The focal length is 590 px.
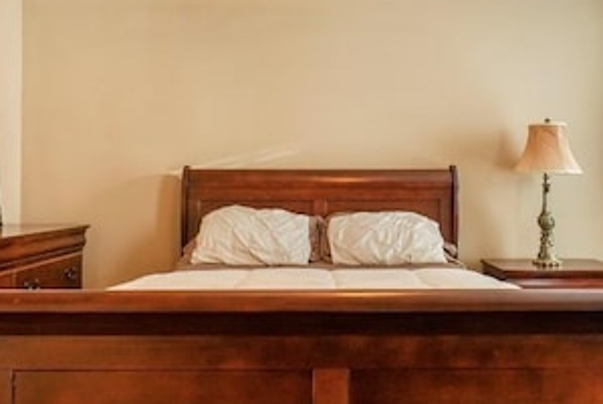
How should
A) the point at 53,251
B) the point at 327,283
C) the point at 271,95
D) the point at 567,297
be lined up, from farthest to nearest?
the point at 271,95 > the point at 53,251 > the point at 327,283 > the point at 567,297

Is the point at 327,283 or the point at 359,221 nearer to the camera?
the point at 327,283

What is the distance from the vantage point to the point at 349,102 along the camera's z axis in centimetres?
383

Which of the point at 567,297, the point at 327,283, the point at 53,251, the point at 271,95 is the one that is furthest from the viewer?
the point at 271,95

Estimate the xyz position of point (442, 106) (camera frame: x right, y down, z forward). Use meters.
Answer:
(0.93, -0.62, 3.79)

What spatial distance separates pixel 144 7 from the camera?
3897 millimetres

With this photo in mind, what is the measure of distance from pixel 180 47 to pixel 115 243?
132 cm

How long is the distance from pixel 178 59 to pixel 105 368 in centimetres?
277

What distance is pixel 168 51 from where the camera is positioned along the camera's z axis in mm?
3891

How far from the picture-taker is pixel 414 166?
3802 mm

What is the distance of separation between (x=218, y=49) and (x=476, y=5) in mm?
1688

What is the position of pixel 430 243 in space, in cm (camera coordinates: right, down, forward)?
(73, 23, 326)

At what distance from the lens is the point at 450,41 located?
3793mm

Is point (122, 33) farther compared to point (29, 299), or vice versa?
point (122, 33)

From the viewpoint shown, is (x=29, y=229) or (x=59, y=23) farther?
(x=59, y=23)

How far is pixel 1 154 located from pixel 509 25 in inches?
129

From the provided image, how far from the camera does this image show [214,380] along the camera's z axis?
4.79 feet

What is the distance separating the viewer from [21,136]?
156 inches

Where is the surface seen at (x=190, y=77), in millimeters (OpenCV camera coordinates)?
(-695, -793, 3880)

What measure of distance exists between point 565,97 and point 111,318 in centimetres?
331

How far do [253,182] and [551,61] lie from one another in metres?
2.08

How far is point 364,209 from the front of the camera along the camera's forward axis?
367 cm

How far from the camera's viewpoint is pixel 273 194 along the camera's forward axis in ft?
12.1
